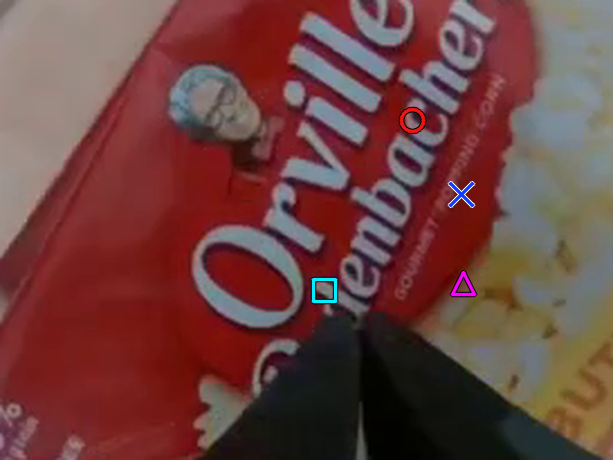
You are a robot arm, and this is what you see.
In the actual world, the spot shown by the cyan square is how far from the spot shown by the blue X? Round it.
Estimated: 3 cm.
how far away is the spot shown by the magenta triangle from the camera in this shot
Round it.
I'd estimate 14 cm.
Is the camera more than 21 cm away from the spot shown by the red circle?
no
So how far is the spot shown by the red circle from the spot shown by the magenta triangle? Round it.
approx 3 cm
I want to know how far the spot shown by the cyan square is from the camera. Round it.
About 13 cm.
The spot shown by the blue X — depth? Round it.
13 cm, roughly.
